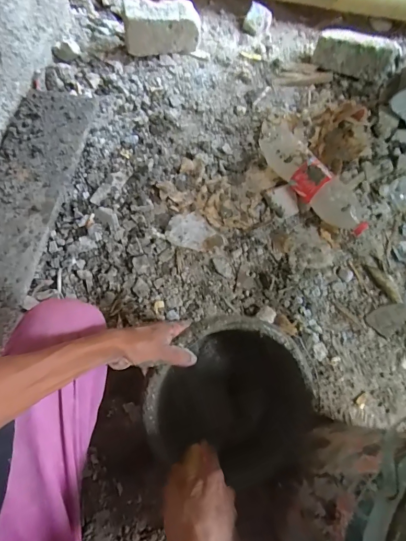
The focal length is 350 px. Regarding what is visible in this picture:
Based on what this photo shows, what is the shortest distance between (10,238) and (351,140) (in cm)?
84.4

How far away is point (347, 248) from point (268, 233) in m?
0.186

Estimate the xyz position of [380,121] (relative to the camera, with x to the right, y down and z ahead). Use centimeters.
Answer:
(45.5, -38.2, 89.0)

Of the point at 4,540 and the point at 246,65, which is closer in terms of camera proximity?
the point at 4,540

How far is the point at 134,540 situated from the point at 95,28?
1.243 m

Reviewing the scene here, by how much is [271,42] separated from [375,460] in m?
1.060

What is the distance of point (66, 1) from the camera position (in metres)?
0.917

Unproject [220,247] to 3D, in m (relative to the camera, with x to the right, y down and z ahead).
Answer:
(0.041, -0.054, 0.801)

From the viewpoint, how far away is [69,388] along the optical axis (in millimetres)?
443

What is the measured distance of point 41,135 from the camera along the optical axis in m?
0.787

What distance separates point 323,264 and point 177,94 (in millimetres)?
587

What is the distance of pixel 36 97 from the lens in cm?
82.1

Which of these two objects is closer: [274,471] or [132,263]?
[274,471]

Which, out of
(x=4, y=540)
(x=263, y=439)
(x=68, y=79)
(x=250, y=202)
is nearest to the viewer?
(x=4, y=540)

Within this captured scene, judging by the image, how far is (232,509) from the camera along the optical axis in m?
0.392

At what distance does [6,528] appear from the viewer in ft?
1.224

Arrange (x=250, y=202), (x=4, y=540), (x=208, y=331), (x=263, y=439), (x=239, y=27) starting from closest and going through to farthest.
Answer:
(x=4, y=540), (x=208, y=331), (x=263, y=439), (x=250, y=202), (x=239, y=27)

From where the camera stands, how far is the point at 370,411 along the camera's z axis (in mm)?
708

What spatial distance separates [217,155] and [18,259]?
1.707ft

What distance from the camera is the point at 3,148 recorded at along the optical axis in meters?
0.782

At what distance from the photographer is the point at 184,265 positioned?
30.93 inches

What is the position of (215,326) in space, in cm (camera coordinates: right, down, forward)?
(1.7, 8.1, 51.4)

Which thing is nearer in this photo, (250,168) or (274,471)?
(274,471)
